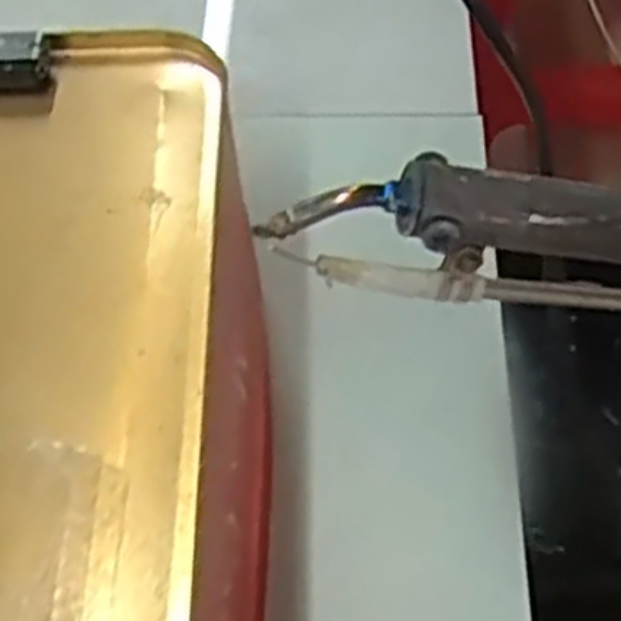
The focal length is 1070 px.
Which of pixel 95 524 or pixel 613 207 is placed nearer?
pixel 613 207

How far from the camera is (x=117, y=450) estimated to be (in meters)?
0.228

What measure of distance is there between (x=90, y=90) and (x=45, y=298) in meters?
0.062

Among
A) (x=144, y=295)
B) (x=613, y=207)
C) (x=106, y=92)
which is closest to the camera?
(x=613, y=207)

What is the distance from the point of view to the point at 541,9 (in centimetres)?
121.2

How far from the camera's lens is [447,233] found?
0.172 m

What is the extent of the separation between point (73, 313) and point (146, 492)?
5.1cm

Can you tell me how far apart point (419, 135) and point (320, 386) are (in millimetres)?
119

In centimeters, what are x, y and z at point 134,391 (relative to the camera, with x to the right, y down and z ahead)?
(-3.8, 1.7, 23.5)

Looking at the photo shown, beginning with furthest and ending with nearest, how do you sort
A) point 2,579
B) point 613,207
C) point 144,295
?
point 144,295 > point 2,579 > point 613,207

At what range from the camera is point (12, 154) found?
0.918 feet

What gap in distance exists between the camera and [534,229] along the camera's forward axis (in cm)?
17.7

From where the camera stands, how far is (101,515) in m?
0.220

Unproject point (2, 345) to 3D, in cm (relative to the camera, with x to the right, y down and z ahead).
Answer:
(-7.1, 0.8, 25.1)

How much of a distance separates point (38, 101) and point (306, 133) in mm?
104

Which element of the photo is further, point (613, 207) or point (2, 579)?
point (2, 579)

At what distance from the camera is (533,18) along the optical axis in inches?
48.22

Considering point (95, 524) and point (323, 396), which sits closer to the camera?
point (95, 524)

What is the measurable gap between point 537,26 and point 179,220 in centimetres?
106.4

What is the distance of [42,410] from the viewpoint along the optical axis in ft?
0.771

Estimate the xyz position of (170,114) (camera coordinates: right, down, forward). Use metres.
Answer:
(-0.036, -0.051, 0.275)

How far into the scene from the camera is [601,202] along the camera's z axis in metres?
0.179

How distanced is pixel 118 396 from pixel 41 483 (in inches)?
0.93
